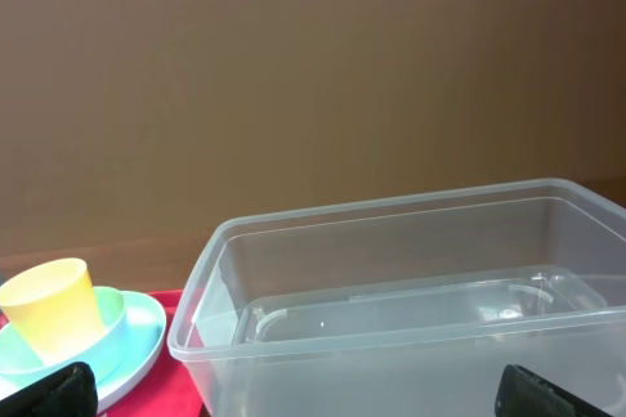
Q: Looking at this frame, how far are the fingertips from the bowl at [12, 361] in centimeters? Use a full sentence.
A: Right now, the bowl at [12, 361] is 36.1 cm from the gripper tips.
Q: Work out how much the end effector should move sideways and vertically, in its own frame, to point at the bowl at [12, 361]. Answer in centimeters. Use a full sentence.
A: The gripper should go 24.3 cm to the left and 17.6 cm down.
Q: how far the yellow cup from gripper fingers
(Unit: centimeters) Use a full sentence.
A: Distance from the claw tips to the yellow cup is estimated at 31.7 cm.
